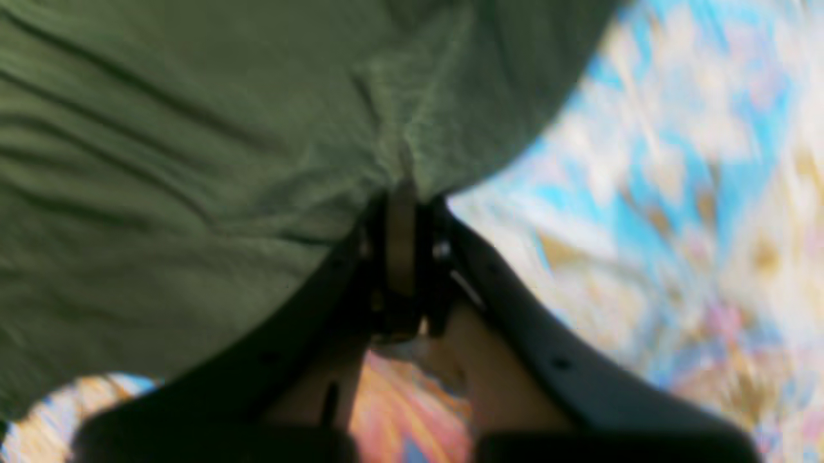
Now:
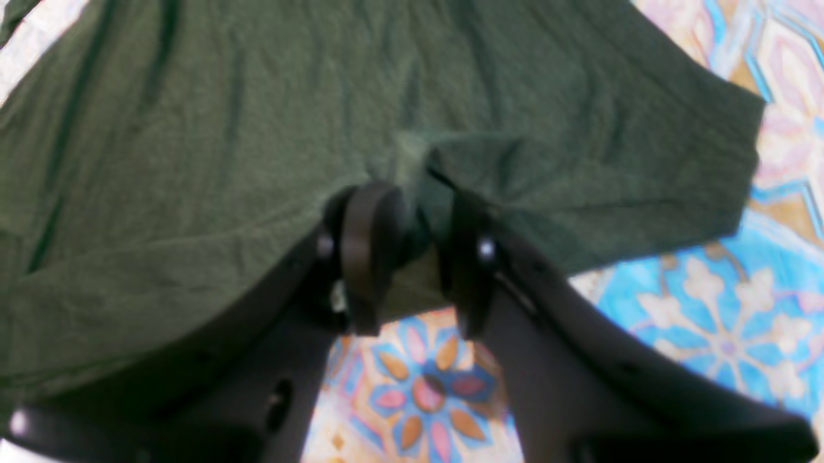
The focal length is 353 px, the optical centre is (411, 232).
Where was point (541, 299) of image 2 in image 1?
on the gripper
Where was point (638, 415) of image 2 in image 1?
on the gripper
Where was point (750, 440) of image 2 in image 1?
on the gripper
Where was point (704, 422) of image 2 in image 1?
on the gripper
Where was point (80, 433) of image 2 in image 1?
on the gripper
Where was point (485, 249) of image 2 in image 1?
on the gripper
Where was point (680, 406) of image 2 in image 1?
on the gripper
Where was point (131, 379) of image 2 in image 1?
on the gripper
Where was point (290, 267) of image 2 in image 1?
on the gripper
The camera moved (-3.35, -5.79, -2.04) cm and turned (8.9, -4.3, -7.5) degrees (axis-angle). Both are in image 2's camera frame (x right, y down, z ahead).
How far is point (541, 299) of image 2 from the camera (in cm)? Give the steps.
In image 1: it moves with the camera, so can't triangulate
Depth ≈ 7.0 cm
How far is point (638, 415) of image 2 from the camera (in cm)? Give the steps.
In image 1: it moves with the camera, so can't triangulate
Depth ≈ 4.8 cm
